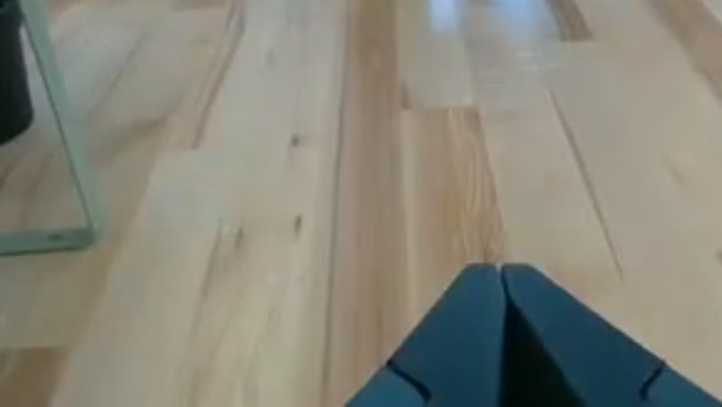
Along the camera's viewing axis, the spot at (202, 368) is 0.33 m out.
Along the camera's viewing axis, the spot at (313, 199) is 0.42 m out.
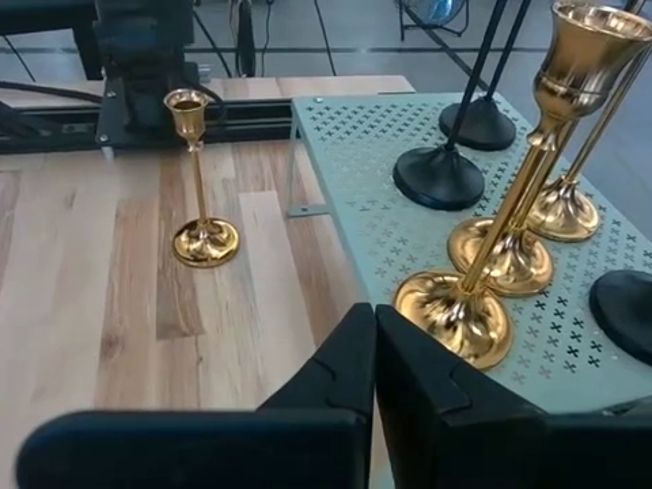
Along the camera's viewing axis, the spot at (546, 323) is 0.25 m out.
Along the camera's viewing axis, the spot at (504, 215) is 0.20 m out.
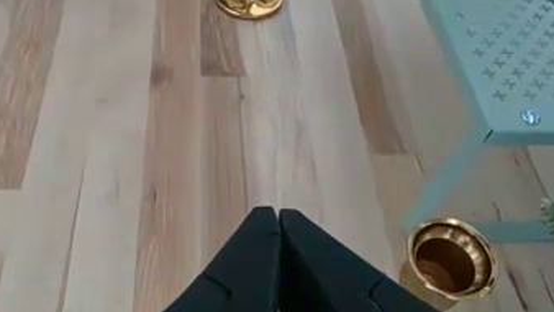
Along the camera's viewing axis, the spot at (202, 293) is 0.07 m out.
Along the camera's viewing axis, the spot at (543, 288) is 0.38 m out.
